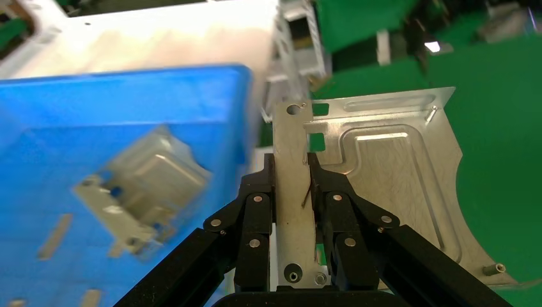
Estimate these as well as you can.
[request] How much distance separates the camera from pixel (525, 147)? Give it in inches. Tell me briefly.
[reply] The z-distance from the camera to pixel (525, 147) is 18 inches.
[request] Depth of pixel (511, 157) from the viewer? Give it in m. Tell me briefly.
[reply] In this image, the depth of pixel (511, 157) is roughly 0.46 meters.
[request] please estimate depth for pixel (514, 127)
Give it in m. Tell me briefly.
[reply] Measured from the camera, pixel (514, 127) is 0.50 meters away.
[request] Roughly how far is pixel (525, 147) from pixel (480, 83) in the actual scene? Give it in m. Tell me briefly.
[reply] Pixel (525, 147) and pixel (480, 83) sit about 0.18 meters from each other.
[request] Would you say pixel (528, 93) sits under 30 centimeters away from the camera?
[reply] no
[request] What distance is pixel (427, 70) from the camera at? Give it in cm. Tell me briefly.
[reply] The camera sees pixel (427, 70) at a depth of 66 centimeters.
